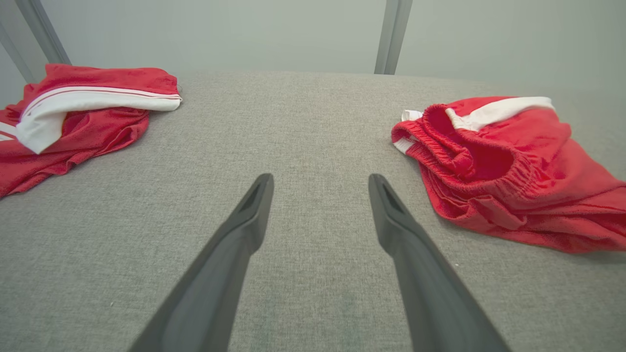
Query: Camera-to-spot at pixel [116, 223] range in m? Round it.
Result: 0.18 meters from the camera.
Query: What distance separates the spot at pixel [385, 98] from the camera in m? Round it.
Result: About 0.34 meters.
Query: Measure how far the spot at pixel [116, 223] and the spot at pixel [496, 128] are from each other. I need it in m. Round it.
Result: I'd say 0.33 meters.
